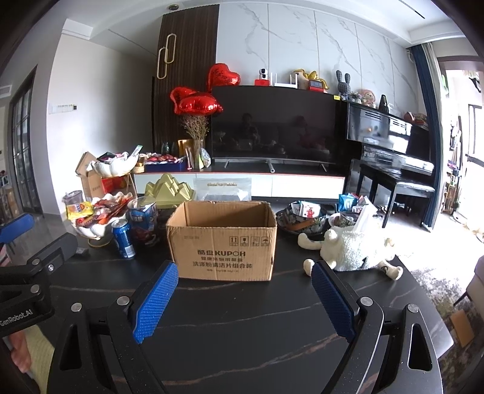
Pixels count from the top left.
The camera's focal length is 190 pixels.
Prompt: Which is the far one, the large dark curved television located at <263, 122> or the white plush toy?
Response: the large dark curved television

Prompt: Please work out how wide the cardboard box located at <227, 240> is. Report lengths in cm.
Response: approx. 22.7 cm

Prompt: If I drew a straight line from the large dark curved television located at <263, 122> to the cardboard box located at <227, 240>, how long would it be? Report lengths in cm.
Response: approx. 148.5 cm

